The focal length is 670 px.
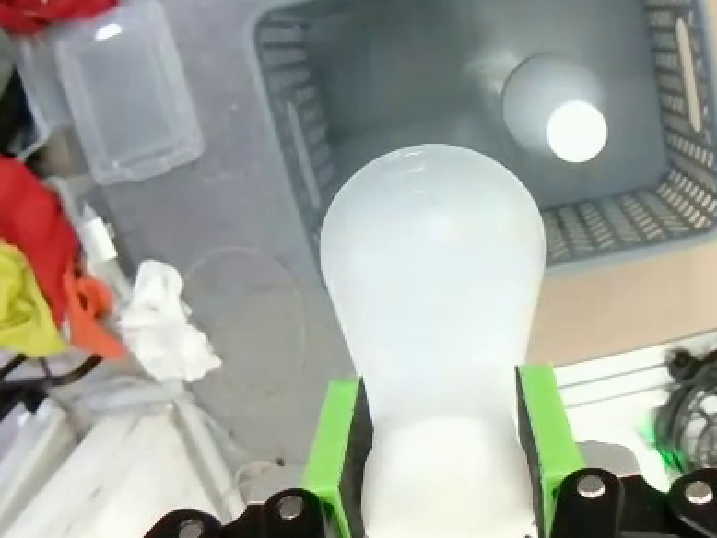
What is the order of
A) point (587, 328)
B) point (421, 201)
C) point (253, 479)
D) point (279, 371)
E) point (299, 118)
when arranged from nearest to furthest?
1. point (421, 201)
2. point (299, 118)
3. point (587, 328)
4. point (279, 371)
5. point (253, 479)

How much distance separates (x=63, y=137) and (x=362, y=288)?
153.1 cm

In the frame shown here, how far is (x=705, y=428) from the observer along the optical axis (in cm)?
74.6

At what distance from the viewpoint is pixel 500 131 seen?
1.777ft

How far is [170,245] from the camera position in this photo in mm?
1592

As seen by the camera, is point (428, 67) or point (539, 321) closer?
point (428, 67)

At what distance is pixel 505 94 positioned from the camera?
1.703ft

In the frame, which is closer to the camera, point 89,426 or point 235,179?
point 235,179

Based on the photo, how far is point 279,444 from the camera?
1.754 m

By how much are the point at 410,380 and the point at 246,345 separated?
5.050ft

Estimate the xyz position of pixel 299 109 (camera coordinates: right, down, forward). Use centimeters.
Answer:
(-4.6, -12.2, 50.5)

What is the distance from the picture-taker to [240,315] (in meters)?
1.626

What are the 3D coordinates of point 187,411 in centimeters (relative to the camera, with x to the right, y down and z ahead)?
(-46.5, 39.0, 175.3)

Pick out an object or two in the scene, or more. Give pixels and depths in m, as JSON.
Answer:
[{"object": "white translucent conical flask", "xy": [430, 310], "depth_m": 0.173}]

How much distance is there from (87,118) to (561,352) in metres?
1.313

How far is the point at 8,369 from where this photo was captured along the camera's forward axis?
1674 mm

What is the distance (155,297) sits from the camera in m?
1.581

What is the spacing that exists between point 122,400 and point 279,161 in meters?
1.539
